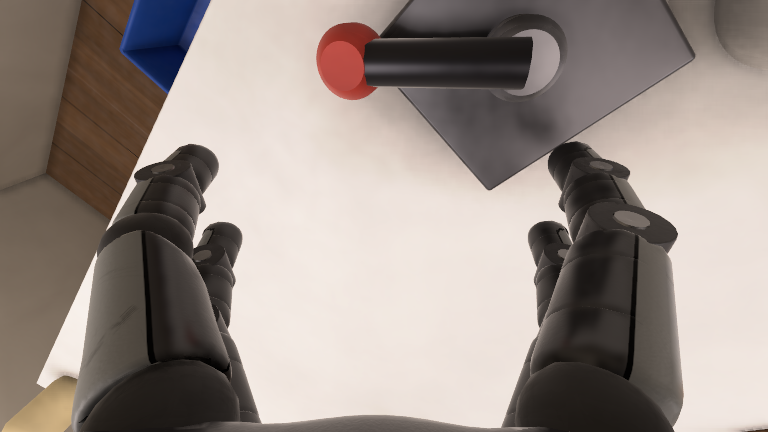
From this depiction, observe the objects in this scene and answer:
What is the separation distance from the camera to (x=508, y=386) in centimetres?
30.0

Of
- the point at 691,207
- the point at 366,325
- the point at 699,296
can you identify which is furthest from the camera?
the point at 366,325

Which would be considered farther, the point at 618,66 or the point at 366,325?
the point at 366,325

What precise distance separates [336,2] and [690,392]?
38.1 centimetres

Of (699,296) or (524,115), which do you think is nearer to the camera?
(524,115)

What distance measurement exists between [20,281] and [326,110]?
173.0cm

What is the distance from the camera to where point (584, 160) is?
104 mm

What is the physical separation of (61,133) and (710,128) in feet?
6.209

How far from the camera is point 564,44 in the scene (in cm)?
10.3

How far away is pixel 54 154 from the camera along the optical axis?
136.3 centimetres

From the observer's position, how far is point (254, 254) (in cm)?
28.0

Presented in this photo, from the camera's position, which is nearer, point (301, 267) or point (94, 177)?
point (301, 267)

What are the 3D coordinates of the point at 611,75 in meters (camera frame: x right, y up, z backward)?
(0.089, 0.055, -0.123)

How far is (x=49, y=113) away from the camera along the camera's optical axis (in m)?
1.200

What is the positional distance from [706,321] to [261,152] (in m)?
0.328

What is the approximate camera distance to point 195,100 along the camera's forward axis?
210 mm

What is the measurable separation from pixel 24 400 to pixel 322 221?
5.147ft

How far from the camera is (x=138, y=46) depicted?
83.5 centimetres

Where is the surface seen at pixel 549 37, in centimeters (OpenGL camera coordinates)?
(5.2, 5.7, -9.9)

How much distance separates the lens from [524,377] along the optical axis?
0.084 m

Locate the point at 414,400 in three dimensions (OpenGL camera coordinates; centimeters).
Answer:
(3.4, -20.8, -35.3)

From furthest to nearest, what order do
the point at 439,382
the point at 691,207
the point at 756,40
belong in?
the point at 439,382
the point at 691,207
the point at 756,40

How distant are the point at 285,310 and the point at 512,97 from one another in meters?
0.285
